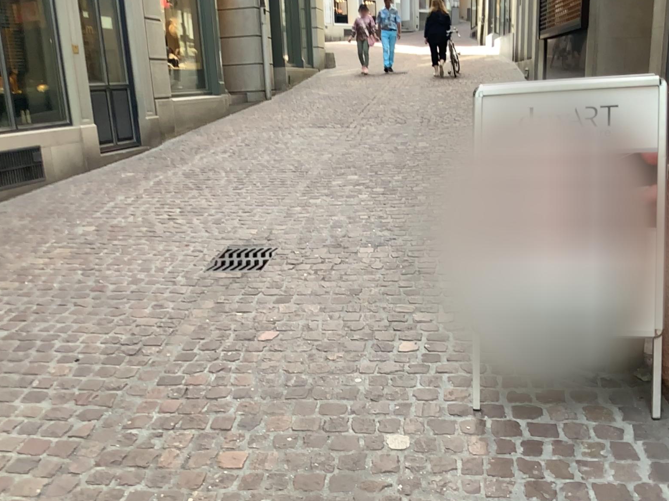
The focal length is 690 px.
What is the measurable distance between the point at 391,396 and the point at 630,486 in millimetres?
895

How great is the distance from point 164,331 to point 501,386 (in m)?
1.63

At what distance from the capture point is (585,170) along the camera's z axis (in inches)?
94.8

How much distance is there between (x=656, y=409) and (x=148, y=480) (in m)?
1.73

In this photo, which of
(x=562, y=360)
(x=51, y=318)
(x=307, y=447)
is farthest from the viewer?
(x=51, y=318)

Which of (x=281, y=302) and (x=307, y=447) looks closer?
(x=307, y=447)

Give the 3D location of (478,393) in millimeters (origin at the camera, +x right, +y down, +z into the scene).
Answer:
(545, 541, 2599)

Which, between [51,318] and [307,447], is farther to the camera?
[51,318]

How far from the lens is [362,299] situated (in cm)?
356

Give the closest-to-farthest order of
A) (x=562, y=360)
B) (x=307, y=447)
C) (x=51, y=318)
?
1. (x=307, y=447)
2. (x=562, y=360)
3. (x=51, y=318)

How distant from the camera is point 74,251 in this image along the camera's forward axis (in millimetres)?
4582

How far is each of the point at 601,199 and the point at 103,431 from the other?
199 centimetres

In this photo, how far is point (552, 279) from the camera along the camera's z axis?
2437 millimetres

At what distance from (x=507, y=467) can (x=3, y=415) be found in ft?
6.34

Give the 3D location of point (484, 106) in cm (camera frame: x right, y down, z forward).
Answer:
(54, -52, 249)

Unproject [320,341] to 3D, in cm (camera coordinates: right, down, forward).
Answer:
(-7, 42, 312)

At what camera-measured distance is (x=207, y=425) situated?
2.54 m

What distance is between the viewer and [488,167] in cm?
247

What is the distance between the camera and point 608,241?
239 centimetres

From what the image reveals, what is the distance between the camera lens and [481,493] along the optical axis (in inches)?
81.3

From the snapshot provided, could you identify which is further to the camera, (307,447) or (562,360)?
(562,360)

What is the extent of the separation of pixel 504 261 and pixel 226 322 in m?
1.51

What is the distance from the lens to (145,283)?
396 centimetres
